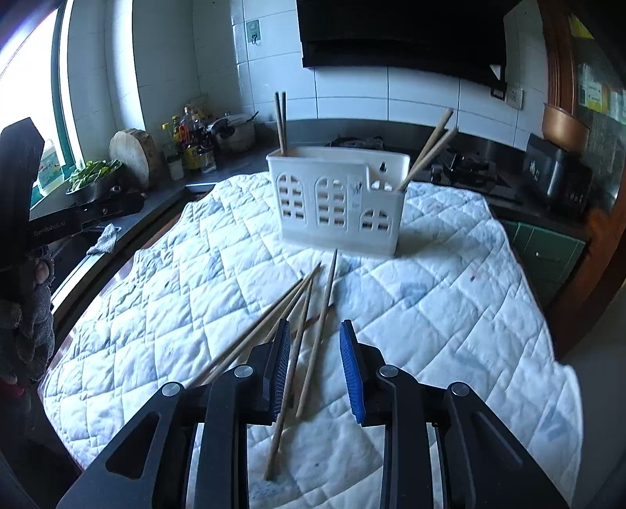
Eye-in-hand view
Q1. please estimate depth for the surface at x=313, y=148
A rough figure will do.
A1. 13 inches

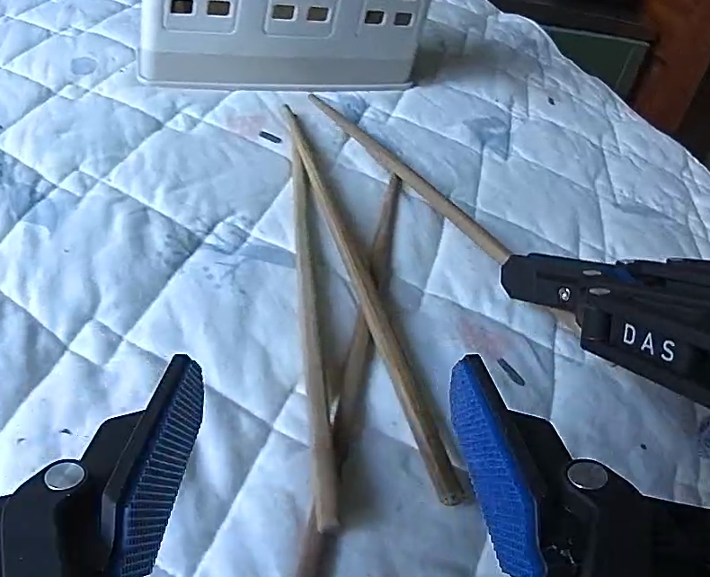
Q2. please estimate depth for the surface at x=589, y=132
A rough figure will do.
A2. 16 inches

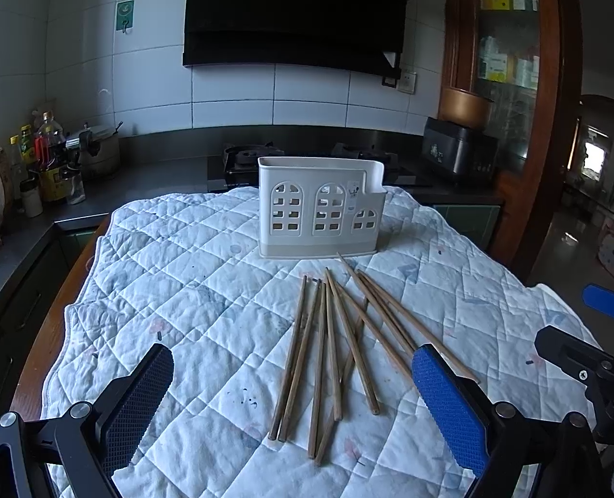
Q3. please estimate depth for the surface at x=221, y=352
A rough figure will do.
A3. 11 inches

